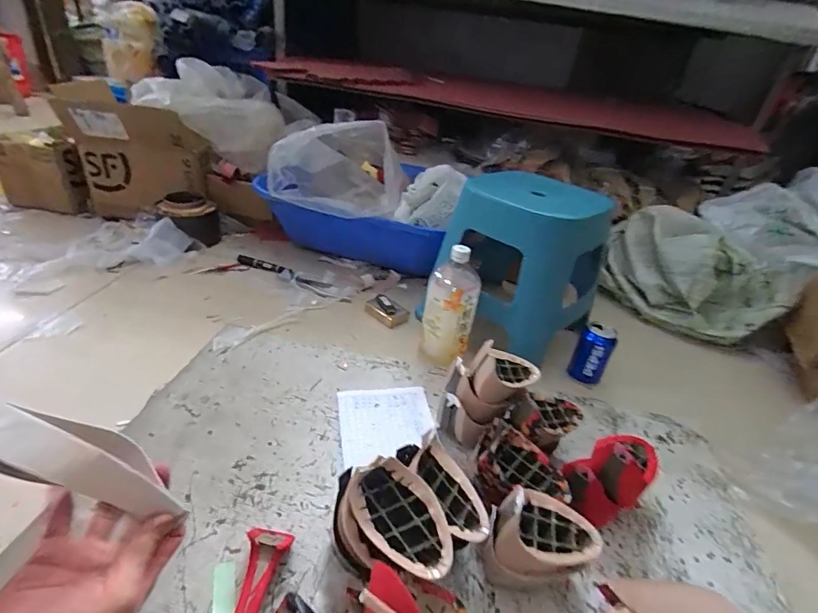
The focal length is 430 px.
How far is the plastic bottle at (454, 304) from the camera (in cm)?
79.4
